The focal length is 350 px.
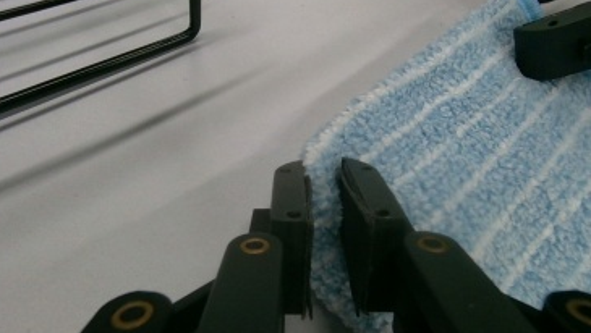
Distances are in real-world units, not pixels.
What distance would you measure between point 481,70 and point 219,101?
0.303ft

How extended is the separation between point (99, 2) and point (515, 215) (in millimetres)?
165

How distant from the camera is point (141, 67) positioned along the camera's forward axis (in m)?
0.129

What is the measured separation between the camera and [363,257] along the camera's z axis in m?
0.076

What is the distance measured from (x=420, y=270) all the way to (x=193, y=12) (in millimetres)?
121

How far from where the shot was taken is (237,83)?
135mm

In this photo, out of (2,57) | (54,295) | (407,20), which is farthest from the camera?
(407,20)

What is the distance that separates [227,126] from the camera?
0.126 metres

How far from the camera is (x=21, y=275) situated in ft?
0.301

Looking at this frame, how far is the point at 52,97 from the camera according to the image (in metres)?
0.116

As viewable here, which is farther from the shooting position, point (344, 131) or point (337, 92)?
point (337, 92)

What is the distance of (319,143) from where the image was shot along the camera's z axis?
96mm

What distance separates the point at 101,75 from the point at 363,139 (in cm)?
9.5

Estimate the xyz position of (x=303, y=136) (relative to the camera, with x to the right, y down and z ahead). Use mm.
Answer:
(3, -11, 131)

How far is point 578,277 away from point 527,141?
4.1 centimetres

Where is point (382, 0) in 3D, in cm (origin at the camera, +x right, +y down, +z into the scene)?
(4.3, -8.3, 17.7)

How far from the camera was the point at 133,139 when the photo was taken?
116mm

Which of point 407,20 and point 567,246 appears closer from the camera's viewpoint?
point 567,246

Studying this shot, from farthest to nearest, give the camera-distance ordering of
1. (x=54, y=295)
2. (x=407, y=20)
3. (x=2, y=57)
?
1. (x=407, y=20)
2. (x=2, y=57)
3. (x=54, y=295)

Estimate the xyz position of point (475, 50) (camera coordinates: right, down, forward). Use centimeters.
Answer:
(6.3, -4.0, 12.4)

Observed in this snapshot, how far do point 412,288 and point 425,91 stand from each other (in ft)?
0.223

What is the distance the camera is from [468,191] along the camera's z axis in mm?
98

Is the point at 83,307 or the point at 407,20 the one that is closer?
the point at 83,307
